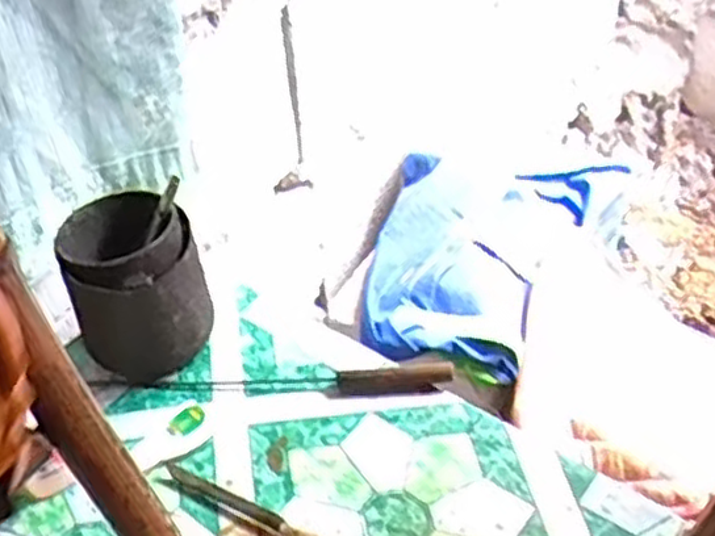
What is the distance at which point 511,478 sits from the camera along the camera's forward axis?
509 mm

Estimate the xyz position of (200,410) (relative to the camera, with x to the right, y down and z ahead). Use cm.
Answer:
(-10.1, 9.2, 55.0)

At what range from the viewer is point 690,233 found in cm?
143.0

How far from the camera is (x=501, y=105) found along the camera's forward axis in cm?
128.9

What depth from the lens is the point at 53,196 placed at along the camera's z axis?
0.639 m

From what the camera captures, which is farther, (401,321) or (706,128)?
(706,128)

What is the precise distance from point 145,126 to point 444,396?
12.39 inches

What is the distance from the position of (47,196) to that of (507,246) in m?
0.587

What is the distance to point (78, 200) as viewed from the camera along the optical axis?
663 mm

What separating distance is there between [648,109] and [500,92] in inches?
15.95

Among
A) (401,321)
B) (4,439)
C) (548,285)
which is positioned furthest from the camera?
(548,285)

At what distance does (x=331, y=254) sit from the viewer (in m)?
1.018

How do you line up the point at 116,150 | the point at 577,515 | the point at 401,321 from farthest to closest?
1. the point at 401,321
2. the point at 116,150
3. the point at 577,515

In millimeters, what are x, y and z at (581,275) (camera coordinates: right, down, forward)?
(265, 9, 1038)

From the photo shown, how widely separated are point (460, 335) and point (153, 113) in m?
0.364

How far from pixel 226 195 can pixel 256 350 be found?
0.291 metres

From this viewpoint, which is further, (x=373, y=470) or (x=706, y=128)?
(x=706, y=128)

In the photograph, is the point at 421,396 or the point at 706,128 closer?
the point at 421,396

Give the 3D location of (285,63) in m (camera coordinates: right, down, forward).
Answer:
(-0.070, -0.200, 0.839)

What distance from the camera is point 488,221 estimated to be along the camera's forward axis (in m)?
1.056

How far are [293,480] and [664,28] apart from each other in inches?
53.55

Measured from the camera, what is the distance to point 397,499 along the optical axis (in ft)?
1.646

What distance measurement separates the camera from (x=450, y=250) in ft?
3.033
